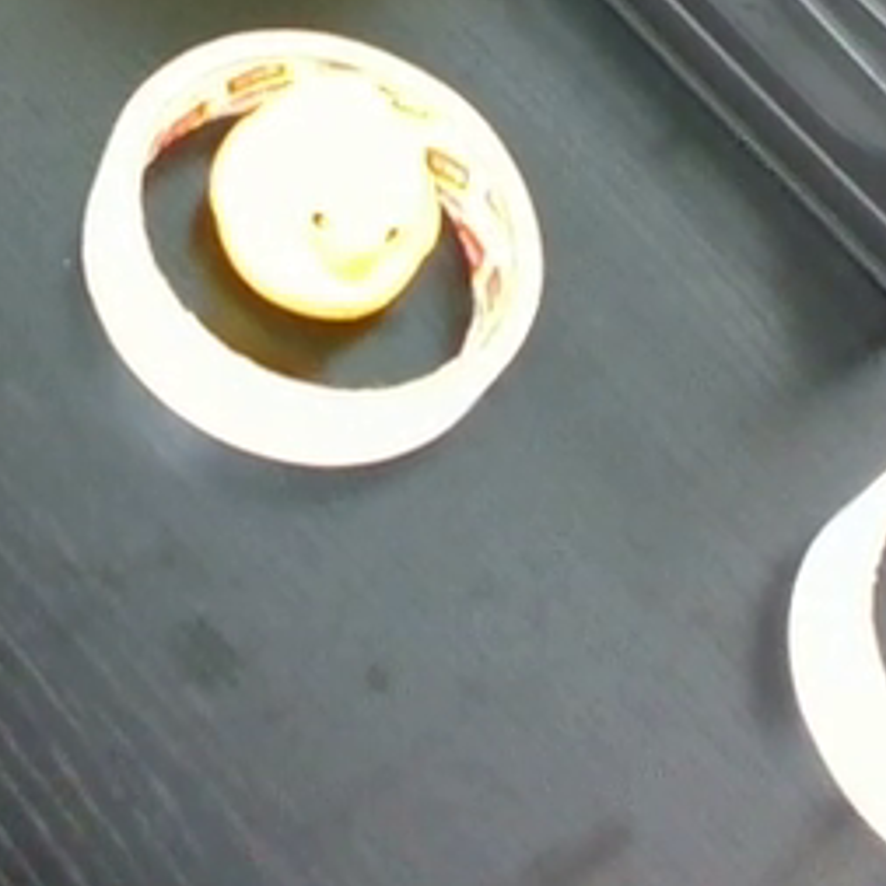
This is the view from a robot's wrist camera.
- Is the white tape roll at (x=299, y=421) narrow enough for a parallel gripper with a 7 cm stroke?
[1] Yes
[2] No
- 2
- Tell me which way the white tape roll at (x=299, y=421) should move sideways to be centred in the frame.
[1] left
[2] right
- 2
